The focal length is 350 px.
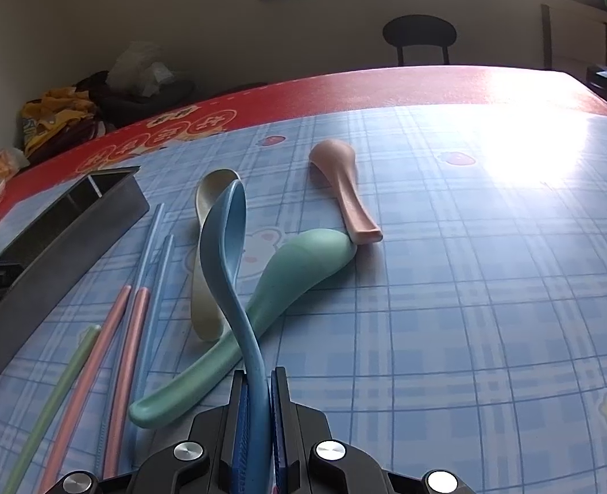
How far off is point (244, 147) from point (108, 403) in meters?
0.280

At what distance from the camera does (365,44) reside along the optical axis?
1097mm

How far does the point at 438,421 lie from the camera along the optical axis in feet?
0.383

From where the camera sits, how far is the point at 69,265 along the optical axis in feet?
0.749

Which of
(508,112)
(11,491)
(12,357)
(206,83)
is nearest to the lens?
(11,491)

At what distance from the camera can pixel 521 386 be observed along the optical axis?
0.118 m

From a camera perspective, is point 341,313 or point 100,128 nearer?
point 341,313

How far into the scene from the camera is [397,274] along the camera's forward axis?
0.180 metres

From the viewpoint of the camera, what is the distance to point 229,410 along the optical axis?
8.8cm

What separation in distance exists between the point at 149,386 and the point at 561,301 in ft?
0.698

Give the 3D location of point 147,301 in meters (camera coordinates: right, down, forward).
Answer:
(-0.093, 0.031, 0.197)

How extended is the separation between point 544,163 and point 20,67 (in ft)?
4.662

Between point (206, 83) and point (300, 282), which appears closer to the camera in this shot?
point (300, 282)

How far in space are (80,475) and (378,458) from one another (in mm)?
100

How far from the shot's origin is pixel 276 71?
118.5cm

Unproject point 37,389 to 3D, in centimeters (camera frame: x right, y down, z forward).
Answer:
(-16.4, 8.4, 16.1)

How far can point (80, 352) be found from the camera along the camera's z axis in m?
0.176
